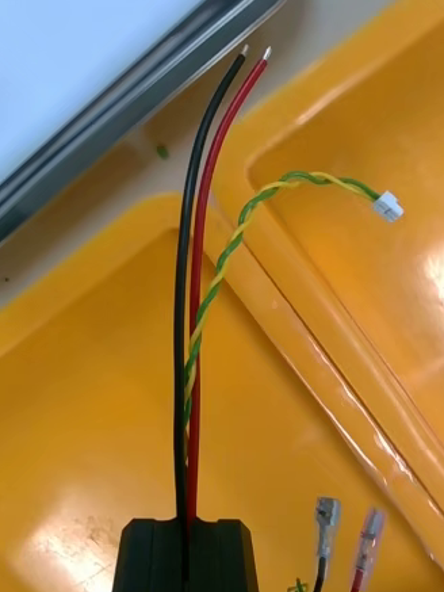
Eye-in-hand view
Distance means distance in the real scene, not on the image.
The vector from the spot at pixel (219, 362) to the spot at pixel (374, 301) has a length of 0.09m.
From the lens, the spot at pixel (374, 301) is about 0.30m away.
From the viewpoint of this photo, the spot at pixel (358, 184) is 0.28m away.
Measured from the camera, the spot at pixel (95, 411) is 0.31m away.
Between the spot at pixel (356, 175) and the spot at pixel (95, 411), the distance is 0.19m.
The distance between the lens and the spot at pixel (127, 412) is 0.31m.
